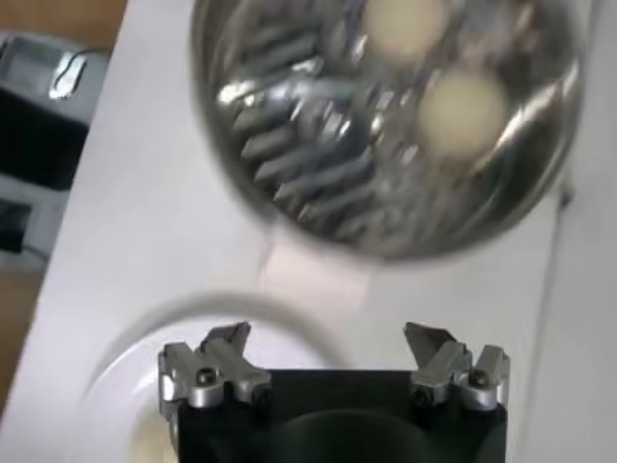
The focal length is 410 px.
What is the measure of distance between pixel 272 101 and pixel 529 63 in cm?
21.1

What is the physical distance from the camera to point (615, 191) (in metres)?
0.54

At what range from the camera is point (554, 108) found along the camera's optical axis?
0.30 m

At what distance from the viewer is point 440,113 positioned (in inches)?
13.30

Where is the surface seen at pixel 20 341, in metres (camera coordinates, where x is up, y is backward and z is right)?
(-0.290, -1.075, -0.759)

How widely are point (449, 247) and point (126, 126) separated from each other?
0.40m

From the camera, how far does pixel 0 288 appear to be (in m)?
1.08

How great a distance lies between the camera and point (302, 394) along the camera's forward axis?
5.90 inches

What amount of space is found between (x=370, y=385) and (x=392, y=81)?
0.29 metres

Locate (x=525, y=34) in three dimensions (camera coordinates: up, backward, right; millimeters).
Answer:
(157, -327, 174)

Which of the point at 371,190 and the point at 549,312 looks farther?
the point at 549,312

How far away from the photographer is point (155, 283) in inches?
18.65

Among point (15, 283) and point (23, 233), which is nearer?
point (23, 233)

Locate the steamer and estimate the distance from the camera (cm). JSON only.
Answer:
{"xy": [280, 127], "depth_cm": 35.7}

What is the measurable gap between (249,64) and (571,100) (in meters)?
0.26

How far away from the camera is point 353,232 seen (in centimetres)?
35.4

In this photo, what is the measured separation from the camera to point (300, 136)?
35.8 centimetres

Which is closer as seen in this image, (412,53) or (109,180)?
(412,53)
